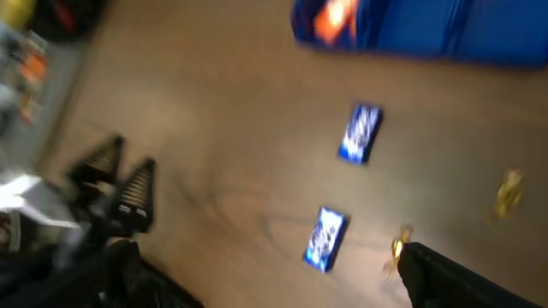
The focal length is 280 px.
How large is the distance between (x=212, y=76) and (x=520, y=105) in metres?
0.47

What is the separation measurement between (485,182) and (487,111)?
84mm

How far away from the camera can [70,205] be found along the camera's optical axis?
327 mm

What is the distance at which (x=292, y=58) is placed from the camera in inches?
18.49

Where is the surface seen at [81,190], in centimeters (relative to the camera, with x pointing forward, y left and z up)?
(34.1, 23.4, -4.1)

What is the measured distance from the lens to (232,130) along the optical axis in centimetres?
50.2

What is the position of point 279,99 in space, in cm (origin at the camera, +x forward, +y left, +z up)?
(46.7, -1.2, 9.5)

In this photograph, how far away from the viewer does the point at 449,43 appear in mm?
346

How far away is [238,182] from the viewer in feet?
1.56

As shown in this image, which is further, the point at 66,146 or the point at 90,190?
the point at 66,146

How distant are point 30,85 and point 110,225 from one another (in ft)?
3.19

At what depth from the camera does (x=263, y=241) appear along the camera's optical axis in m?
0.43

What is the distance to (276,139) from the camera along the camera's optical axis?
1.496 ft

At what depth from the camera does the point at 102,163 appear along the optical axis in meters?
0.39

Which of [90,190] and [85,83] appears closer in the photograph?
[90,190]

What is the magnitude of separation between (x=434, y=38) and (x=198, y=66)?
0.42 metres

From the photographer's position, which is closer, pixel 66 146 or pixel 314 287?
pixel 314 287

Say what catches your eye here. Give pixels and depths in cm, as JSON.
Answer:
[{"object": "blue candies", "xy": [325, 238], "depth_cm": 36.6}]
